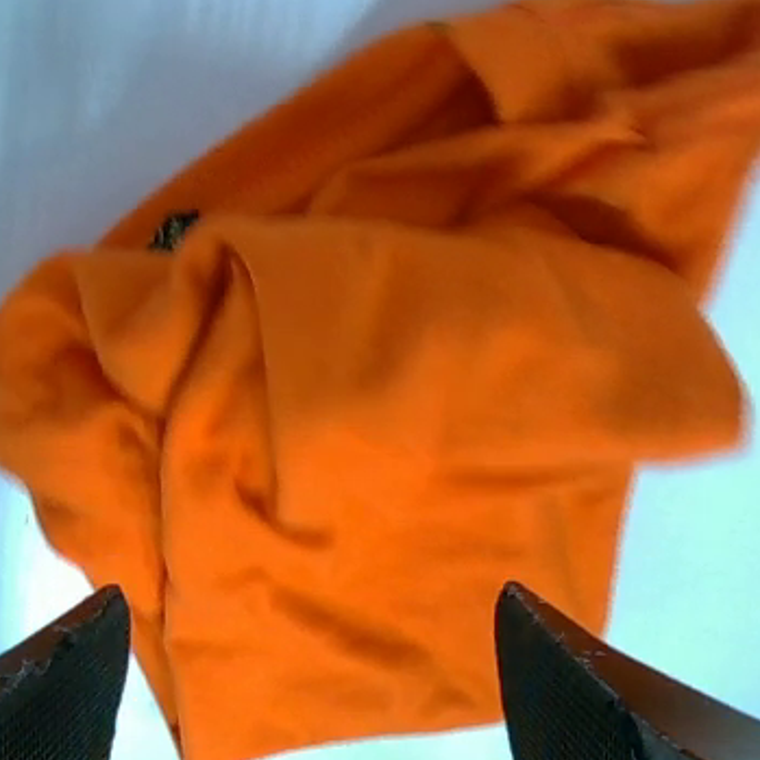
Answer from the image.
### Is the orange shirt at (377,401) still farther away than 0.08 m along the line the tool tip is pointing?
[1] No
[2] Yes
[1] No

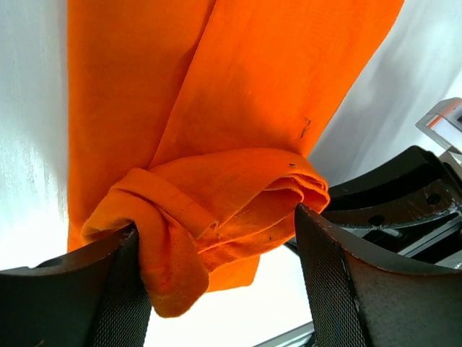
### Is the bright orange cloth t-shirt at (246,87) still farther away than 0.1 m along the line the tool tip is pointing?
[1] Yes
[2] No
[2] No

